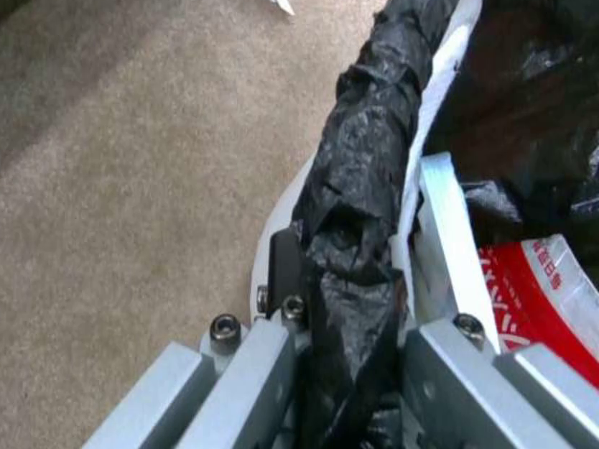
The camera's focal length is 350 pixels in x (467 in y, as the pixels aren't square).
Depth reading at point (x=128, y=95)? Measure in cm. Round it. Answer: 43
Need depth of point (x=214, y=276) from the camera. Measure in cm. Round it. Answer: 40
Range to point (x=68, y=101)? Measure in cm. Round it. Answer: 41
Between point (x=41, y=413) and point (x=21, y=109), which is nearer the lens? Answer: point (x=41, y=413)
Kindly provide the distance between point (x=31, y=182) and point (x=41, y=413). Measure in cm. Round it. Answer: 18
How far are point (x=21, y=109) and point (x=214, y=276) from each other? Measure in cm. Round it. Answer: 26
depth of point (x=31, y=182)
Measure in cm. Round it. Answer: 37
